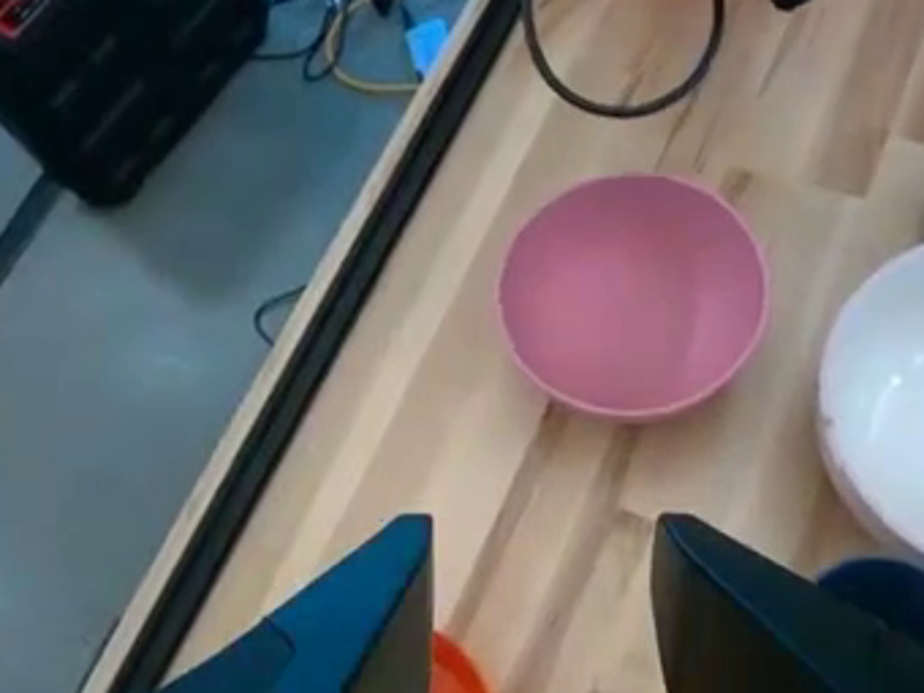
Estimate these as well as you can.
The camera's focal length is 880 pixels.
### what move, relative to the hand itself, reaches the blue cup
Measure in centimetres.
Right by 18.4 cm / down by 15.9 cm / forward by 25.6 cm

